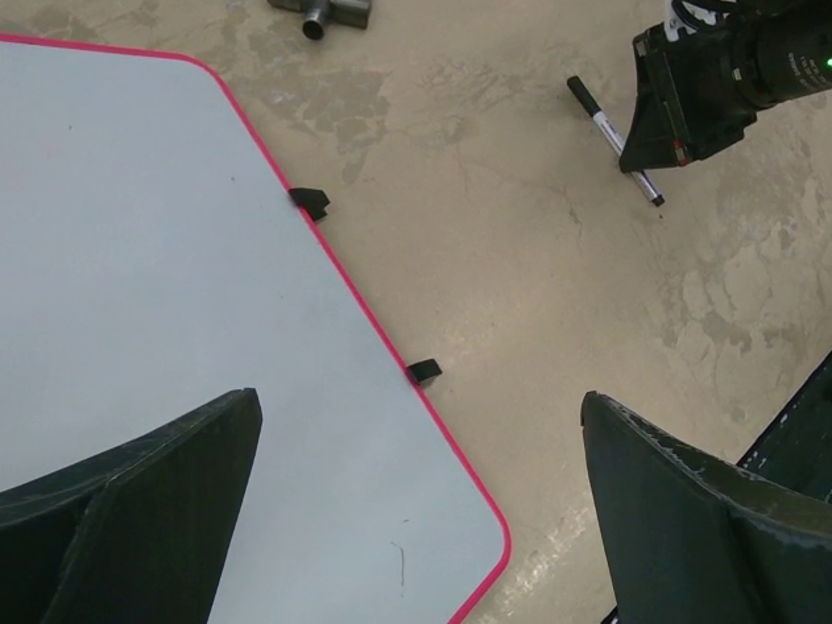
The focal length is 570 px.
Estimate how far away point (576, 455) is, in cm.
41.6
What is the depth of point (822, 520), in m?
0.07
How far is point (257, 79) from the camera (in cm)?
46.7
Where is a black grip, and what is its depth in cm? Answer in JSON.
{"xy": [576, 86], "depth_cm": 51.6}
